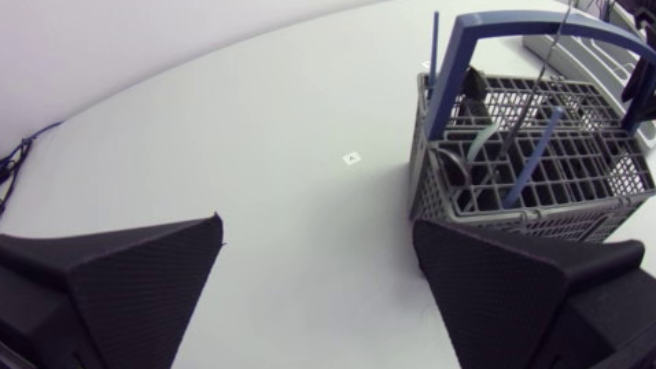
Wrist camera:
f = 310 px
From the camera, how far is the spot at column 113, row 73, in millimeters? The camera is 477 mm from the spot at column 113, row 73.
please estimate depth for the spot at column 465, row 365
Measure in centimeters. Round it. 7 cm or so.
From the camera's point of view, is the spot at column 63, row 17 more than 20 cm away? Yes
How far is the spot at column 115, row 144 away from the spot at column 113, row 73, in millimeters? Looks like 188 mm.
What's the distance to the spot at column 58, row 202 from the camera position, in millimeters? 349 mm from the camera.
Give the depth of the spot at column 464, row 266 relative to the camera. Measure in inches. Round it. Approximately 3 in.
